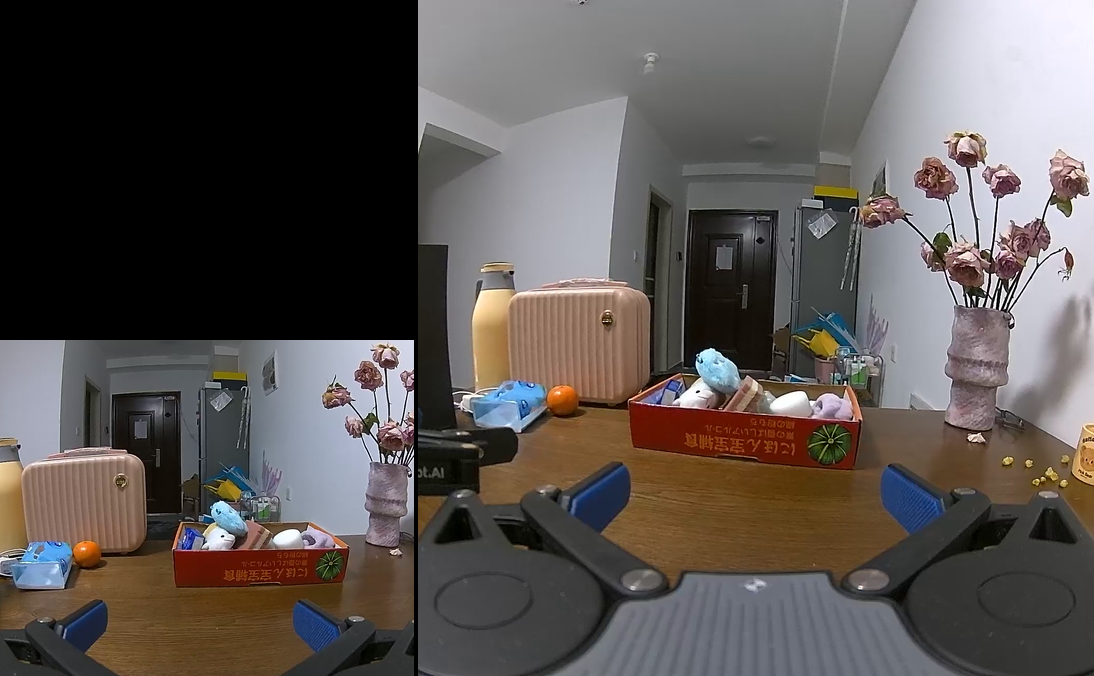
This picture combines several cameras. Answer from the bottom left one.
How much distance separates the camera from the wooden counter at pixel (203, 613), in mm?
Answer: Approximately 414 mm.
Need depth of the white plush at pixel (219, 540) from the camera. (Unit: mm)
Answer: Approximately 542 mm.
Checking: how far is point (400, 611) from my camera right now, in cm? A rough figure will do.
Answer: Approximately 38 cm.
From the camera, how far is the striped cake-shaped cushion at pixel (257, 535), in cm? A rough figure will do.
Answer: Approximately 54 cm.
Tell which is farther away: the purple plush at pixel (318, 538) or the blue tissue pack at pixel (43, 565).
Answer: The purple plush.
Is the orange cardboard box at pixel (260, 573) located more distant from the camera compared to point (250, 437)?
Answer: Nope.
